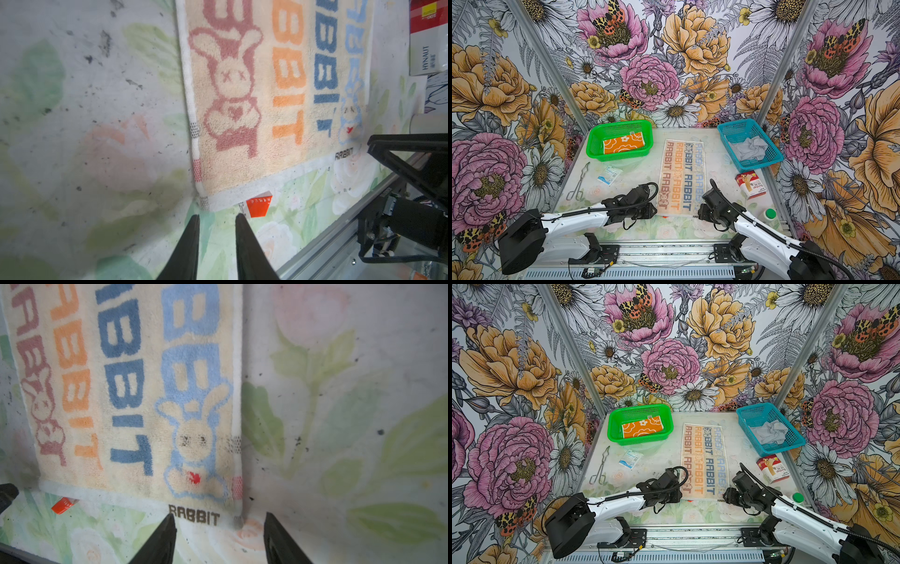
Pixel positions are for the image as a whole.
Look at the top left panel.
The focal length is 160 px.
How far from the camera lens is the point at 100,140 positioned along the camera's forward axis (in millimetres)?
88

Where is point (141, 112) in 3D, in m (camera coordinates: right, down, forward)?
(-0.047, -0.013, 0.096)

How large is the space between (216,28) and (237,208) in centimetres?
13.6

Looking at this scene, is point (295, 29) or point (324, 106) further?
point (324, 106)

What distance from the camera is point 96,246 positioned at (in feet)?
0.302

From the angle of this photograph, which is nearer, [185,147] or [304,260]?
[185,147]

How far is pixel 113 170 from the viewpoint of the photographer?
0.092m

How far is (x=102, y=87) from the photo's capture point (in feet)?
0.283

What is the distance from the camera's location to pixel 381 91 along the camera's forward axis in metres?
0.259

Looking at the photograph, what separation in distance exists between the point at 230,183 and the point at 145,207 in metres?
0.065

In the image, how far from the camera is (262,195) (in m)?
0.147

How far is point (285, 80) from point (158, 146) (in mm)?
126

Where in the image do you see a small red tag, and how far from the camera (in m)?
(258, 206), 0.135 m

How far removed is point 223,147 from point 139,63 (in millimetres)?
77

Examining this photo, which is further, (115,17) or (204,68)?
(204,68)

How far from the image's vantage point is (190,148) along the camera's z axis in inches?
4.46

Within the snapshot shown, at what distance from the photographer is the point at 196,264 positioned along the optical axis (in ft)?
0.271

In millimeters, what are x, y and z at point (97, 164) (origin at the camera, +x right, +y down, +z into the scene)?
(-68, 15, 89)
